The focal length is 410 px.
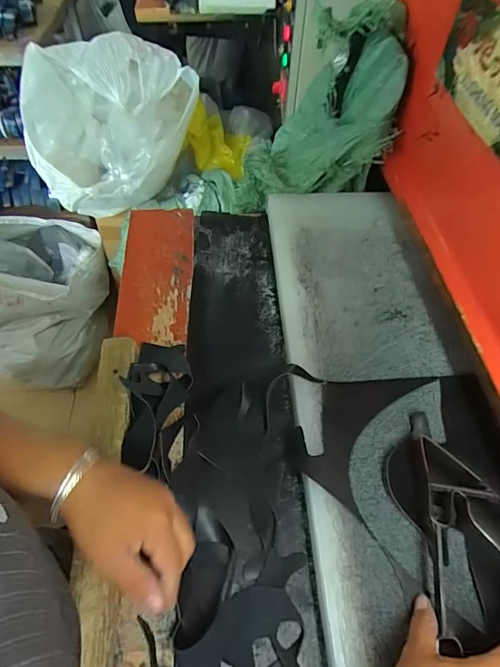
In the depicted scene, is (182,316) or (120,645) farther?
(182,316)

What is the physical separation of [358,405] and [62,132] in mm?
1011

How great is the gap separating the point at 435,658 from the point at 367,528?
4.68 inches

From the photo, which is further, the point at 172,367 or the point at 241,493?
the point at 172,367

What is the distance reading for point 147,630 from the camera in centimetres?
38.4

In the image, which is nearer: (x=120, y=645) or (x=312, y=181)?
(x=120, y=645)

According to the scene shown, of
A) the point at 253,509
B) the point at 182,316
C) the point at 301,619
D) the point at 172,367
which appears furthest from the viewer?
the point at 182,316

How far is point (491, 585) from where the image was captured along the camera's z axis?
1.335 feet

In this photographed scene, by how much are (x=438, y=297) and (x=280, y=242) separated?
0.26 metres

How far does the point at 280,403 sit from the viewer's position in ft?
1.77

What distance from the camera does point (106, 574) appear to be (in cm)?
31.8

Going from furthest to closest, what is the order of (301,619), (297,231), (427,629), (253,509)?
1. (297,231)
2. (253,509)
3. (301,619)
4. (427,629)

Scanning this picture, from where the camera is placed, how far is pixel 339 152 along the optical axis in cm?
68.7

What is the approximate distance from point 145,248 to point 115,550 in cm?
46.1

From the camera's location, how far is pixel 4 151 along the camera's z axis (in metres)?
1.16

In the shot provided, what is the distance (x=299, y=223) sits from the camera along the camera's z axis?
2.302 feet

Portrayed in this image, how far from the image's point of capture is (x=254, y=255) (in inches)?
27.31

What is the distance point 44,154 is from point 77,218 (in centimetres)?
38.5

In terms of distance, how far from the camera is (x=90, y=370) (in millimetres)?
1534

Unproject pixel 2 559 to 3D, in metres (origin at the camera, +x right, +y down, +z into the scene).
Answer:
(-0.143, 0.130, 0.237)

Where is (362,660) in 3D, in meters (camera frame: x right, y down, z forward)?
(0.099, 0.288, 0.363)

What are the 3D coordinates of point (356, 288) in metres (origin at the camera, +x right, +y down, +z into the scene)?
(0.160, -0.068, 0.620)

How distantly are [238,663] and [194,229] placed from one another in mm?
586
